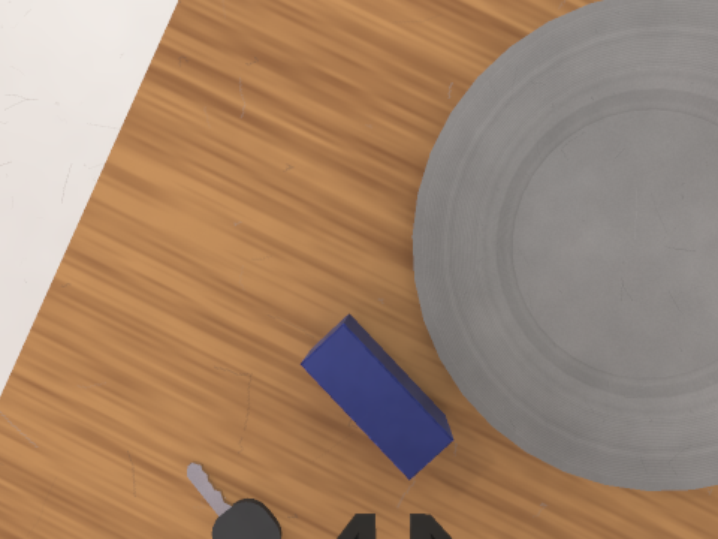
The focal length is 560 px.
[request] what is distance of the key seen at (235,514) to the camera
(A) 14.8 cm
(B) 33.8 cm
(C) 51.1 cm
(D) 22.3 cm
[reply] D
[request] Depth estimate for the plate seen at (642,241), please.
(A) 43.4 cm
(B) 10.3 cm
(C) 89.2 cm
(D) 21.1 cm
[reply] D
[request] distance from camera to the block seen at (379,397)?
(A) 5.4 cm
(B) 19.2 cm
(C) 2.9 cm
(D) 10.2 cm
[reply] B
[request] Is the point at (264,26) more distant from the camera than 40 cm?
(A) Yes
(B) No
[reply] B
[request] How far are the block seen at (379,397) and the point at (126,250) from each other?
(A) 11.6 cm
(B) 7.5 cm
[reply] A
